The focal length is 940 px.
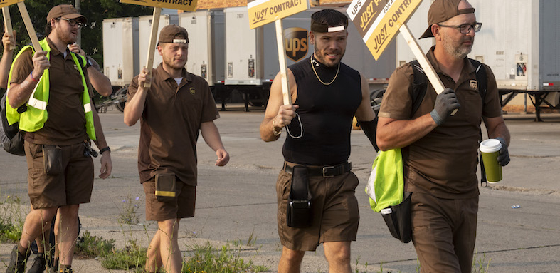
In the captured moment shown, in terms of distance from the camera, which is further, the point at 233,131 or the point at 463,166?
the point at 233,131

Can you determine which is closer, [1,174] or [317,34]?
[317,34]

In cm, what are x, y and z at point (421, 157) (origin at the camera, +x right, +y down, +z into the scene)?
(68, 10, 453)

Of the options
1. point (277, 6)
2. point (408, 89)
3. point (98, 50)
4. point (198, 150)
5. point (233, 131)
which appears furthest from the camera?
point (98, 50)

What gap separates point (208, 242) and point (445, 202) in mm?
3579

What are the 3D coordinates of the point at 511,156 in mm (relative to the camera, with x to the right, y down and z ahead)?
(4039, 347, 16389)

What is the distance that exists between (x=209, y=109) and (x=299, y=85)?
115 cm

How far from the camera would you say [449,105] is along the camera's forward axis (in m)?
4.24

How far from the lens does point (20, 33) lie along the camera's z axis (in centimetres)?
4959

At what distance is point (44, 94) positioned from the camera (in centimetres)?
628

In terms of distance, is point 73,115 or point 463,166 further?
point 73,115

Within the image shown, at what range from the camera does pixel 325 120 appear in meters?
5.18

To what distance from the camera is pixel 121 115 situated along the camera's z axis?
110 feet

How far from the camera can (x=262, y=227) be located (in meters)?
9.77

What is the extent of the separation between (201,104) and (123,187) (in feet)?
24.7

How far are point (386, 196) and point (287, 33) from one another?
1020 inches

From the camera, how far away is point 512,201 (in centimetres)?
1196

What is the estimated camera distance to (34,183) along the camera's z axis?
21.0ft

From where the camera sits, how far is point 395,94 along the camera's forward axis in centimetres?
451

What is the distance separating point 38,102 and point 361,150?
40.3 feet

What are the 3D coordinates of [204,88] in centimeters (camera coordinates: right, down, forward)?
(-50, -31, 620)

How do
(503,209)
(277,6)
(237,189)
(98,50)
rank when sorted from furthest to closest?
(98,50) → (237,189) → (503,209) → (277,6)

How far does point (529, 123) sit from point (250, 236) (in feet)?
65.8
